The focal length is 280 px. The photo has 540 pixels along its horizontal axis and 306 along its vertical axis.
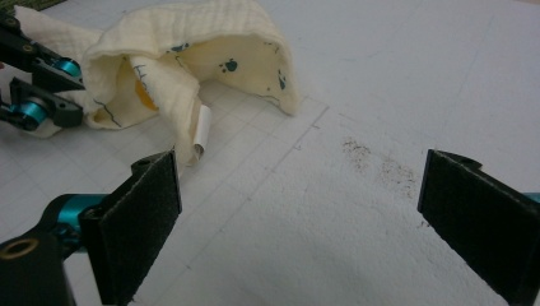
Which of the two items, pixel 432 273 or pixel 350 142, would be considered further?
pixel 350 142

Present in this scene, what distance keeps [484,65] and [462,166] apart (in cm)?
20.9

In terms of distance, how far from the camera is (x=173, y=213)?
0.308 ft

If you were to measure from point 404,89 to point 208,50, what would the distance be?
152 millimetres

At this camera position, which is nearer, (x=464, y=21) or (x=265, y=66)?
(x=265, y=66)

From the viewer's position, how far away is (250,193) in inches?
6.41

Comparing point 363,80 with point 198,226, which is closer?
point 198,226

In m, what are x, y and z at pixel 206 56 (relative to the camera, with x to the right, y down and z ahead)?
(-0.047, -0.071, 0.206)

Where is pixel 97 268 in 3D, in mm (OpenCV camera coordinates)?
(-38, 26, 61)

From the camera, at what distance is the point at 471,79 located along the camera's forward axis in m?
0.217

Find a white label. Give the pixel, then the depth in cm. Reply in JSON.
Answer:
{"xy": [203, 130], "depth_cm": 17.3}

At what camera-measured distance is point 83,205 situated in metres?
0.073

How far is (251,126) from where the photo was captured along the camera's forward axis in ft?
0.647

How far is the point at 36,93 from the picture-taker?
0.174m

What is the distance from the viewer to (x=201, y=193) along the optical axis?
0.540 feet

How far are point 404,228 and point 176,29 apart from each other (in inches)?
7.12

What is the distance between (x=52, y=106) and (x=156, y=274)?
0.131 m

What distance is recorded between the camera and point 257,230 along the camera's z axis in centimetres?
14.8
